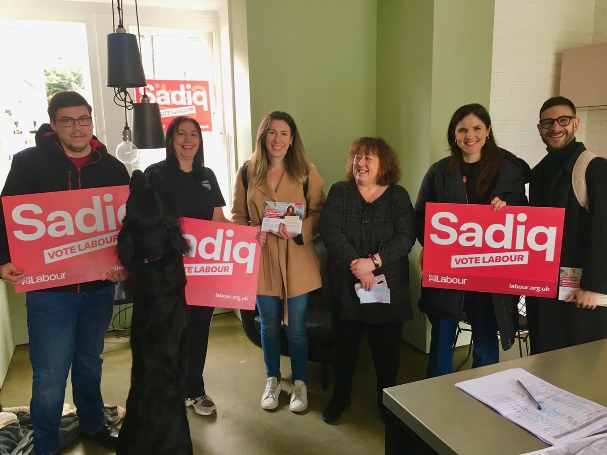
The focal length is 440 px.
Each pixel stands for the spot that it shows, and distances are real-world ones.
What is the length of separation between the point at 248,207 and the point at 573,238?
1499mm

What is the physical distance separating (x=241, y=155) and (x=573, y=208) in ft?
7.58

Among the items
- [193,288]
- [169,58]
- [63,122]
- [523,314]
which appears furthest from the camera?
[169,58]

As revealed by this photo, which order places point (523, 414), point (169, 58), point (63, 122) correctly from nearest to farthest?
point (523, 414) → point (63, 122) → point (169, 58)

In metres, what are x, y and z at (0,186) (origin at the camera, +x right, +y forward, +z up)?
(-2.14, 3.09, 0.29)

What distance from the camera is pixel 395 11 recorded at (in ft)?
9.92

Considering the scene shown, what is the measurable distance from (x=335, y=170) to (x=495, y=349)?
1.75m

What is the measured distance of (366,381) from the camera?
276 cm

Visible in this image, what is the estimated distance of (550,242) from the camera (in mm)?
1846

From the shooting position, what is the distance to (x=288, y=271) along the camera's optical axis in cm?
223

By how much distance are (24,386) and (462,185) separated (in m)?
2.86

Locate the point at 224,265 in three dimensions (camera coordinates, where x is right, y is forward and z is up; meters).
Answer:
(-0.37, 2.07, -0.18)

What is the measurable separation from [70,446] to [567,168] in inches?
103

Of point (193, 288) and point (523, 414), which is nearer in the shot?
point (523, 414)

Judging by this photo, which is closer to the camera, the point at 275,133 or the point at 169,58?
the point at 275,133

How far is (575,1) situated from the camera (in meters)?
3.28

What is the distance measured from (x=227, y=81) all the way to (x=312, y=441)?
2.64 m

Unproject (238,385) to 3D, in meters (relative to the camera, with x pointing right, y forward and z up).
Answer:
(-0.41, 2.74, -0.99)

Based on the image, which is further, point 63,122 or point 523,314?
point 523,314

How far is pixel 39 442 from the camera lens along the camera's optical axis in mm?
1865

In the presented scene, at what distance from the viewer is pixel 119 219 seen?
188 cm

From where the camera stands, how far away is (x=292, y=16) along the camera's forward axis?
3043 millimetres

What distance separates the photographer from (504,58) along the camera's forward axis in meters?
3.11
